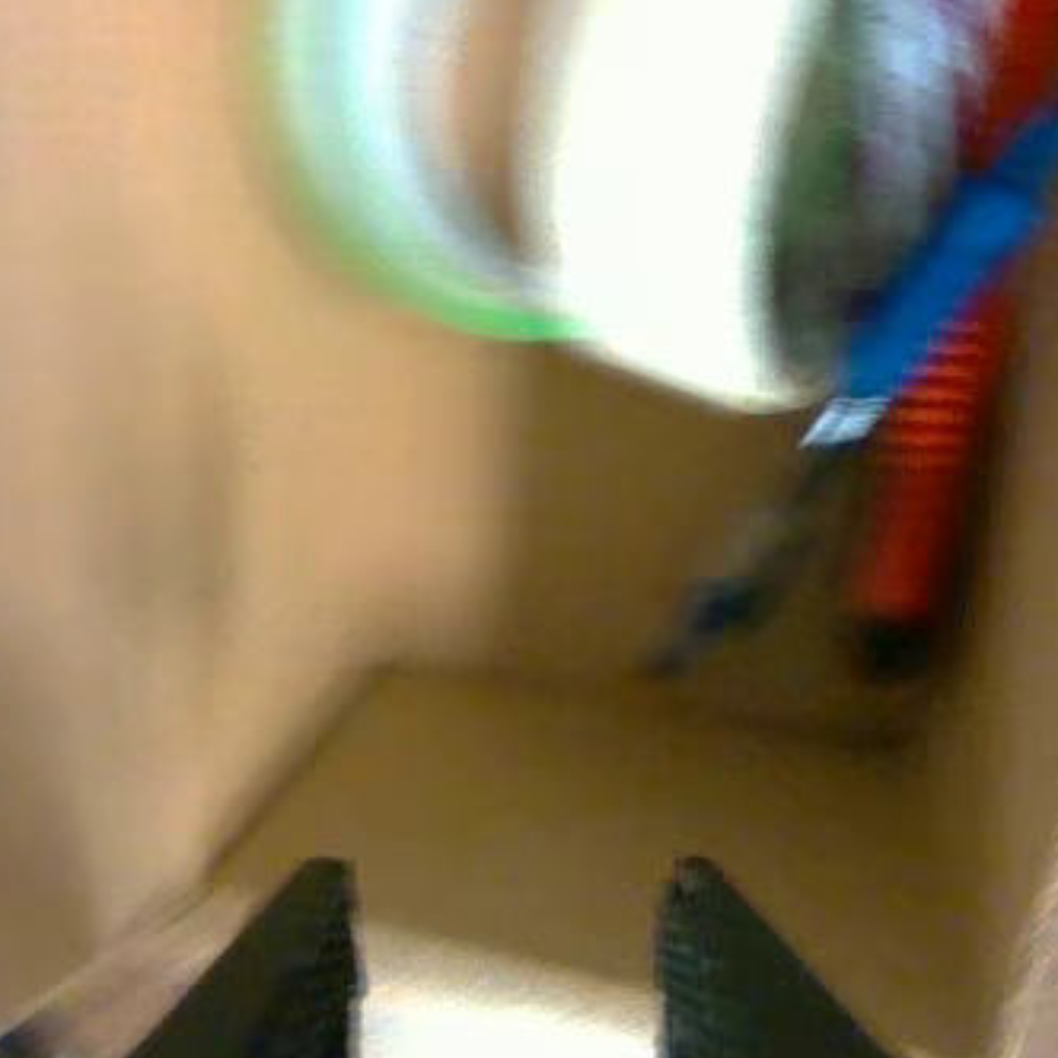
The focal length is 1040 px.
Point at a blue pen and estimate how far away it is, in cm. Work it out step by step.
Location: (999, 208)
Opposite edges: (919, 245), (978, 294)
Size in pixels = sqrt((978 - 919)**2 + (294 - 245)**2) = 77 px
True size ~ 1.4 cm
Distance from the camera = focal length * true size / size in pixels = 1040 * 1.4 / 77 = 18.9 cm
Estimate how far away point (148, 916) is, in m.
0.182
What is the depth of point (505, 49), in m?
0.215
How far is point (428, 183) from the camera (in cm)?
21.2
